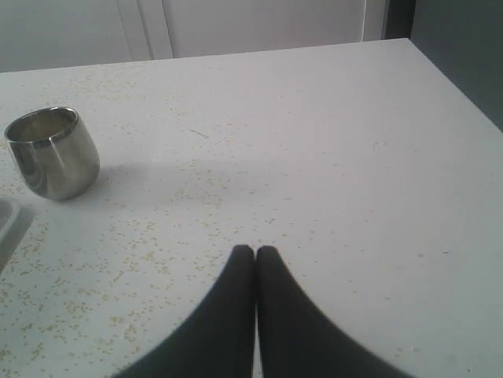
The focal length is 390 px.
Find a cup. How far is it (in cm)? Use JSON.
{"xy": [53, 152], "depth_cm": 36.1}
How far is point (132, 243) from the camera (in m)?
0.363
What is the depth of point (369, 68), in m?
0.631
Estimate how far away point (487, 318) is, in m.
0.285
